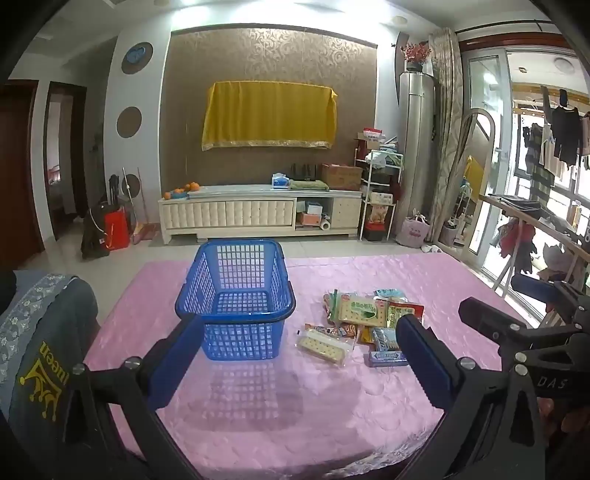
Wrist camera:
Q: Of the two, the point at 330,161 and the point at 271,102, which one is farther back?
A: point at 330,161
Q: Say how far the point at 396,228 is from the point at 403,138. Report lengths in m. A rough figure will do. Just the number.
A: 0.9
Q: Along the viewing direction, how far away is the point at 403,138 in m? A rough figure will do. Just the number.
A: 1.7
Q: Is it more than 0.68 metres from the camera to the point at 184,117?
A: Yes
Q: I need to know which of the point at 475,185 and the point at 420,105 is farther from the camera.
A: point at 475,185
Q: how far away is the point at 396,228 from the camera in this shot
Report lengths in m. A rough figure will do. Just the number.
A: 2.0
